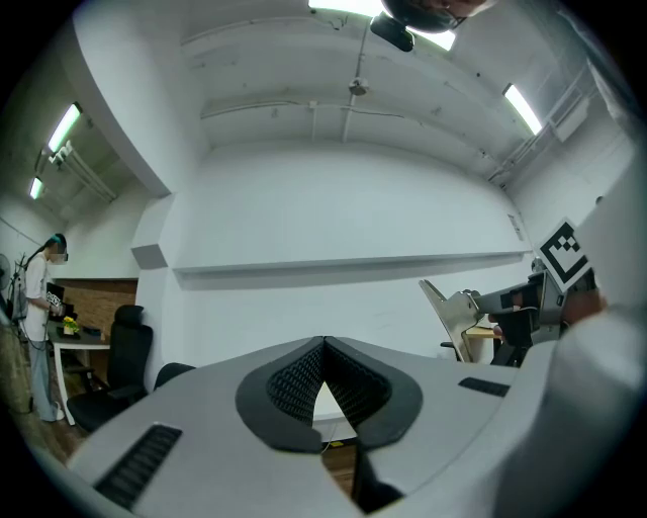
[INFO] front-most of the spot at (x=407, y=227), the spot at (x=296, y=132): the spot at (x=407, y=227)
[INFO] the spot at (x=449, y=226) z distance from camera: 135 centimeters
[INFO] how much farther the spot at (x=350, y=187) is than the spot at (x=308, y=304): 24 centimeters
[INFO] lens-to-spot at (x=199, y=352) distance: 92 centimeters
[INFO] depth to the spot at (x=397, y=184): 149 centimeters
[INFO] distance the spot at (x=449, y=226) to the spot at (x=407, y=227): 59 centimeters
